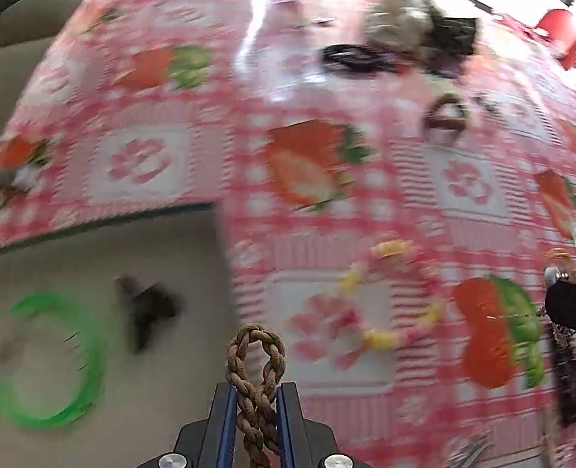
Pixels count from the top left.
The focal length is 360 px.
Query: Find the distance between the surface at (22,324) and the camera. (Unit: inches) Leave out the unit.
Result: 6.8
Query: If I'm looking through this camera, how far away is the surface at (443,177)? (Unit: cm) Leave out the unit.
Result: 27.3
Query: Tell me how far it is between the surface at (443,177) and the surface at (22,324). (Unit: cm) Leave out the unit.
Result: 32.1
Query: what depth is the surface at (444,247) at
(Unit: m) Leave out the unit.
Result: 0.239
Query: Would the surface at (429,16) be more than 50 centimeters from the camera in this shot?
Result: No
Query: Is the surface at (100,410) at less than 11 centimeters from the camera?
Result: No
